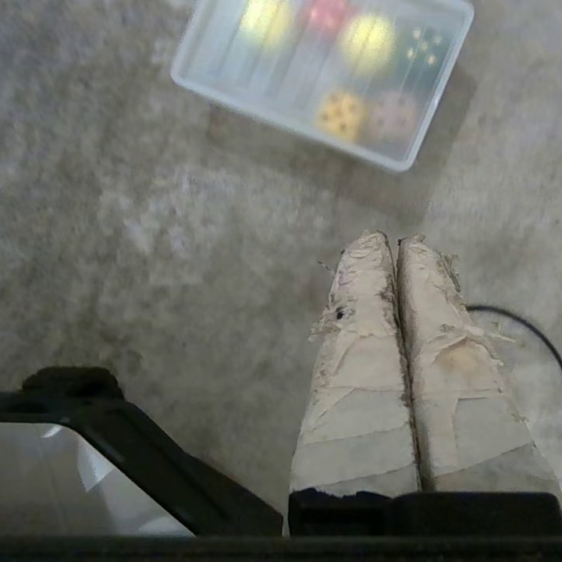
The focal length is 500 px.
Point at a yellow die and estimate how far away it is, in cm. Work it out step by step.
Position in the image: (343, 114)
Endpoints: (321, 104), (363, 124)
Span in pixels = sqrt((363 - 321)**2 + (124 - 104)**2) = 47 px
Real span ~ 4.9 cm
Depth = focal length * real span / span in pixels = 500 * 4.9 / 47 = 52.1 cm
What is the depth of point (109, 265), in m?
0.580
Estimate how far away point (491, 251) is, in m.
0.559
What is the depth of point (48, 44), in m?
0.588
